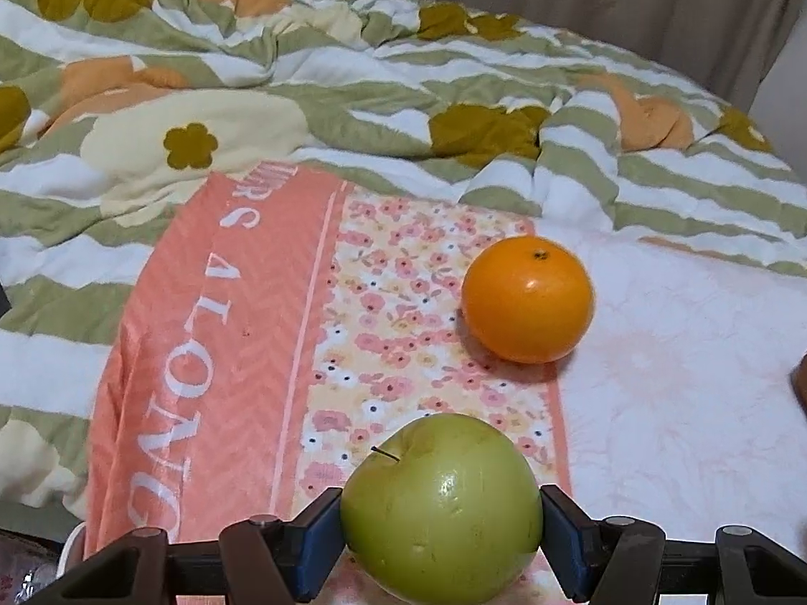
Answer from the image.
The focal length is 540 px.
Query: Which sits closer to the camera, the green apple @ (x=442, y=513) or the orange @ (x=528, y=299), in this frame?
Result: green apple
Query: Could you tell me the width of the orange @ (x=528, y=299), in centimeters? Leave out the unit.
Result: 5.7
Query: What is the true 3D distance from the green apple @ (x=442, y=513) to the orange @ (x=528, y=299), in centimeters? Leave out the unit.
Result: 11.6
